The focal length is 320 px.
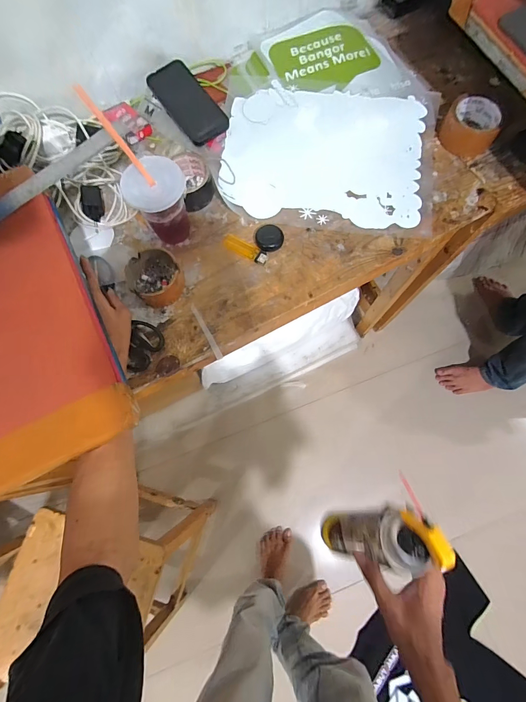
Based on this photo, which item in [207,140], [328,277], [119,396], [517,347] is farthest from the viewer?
[517,347]

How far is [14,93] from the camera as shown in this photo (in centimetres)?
53.2

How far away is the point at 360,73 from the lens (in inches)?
23.97

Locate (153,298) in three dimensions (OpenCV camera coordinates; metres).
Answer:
(-0.175, -0.083, 0.517)

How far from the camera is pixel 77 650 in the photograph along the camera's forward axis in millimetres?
222

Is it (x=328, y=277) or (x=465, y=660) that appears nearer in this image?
(x=328, y=277)

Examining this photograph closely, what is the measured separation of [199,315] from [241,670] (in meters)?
0.606

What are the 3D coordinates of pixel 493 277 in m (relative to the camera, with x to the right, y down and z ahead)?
(0.912, -0.293, 1.284)

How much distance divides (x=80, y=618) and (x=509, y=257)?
157.5cm

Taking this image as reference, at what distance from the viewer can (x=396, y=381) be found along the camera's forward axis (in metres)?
1.168

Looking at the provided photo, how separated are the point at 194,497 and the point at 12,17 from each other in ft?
3.921

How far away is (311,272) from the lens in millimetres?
543

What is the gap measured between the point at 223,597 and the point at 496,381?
1.132m

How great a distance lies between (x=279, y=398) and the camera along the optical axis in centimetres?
119.6

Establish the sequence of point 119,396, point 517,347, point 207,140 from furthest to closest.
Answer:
point 517,347, point 207,140, point 119,396

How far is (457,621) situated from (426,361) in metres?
0.826

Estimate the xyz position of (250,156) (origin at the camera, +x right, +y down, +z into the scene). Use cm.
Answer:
(-2.3, -35.3, 59.0)

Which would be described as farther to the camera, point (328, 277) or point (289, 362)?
point (289, 362)

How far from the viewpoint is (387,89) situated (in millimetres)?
599

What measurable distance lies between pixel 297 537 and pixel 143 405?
2.201 feet

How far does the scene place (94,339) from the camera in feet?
1.253

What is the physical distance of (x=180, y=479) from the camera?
3.669 ft

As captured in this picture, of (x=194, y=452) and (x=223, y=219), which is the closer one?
(x=223, y=219)
